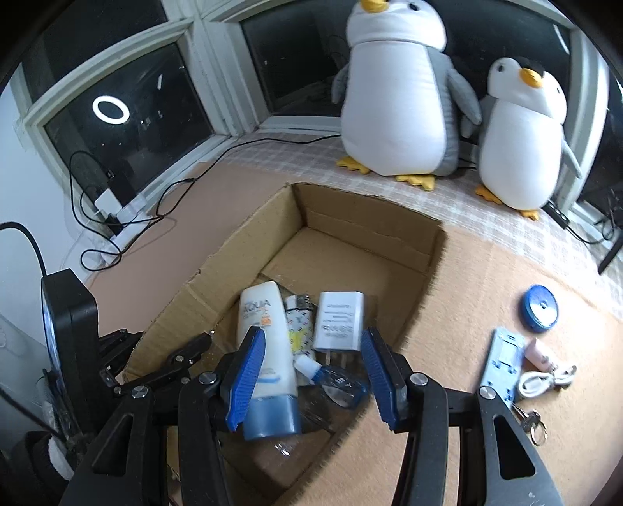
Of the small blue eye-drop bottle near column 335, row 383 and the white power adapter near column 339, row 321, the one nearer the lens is the small blue eye-drop bottle.
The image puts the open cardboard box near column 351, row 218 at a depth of 23 cm.
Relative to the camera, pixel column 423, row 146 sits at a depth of 25 cm.
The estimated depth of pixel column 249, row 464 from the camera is 14 cm.
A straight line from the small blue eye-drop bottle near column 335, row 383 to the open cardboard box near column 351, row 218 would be 15 cm long.
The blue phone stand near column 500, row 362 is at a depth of 15 cm.
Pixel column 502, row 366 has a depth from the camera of 14 cm.
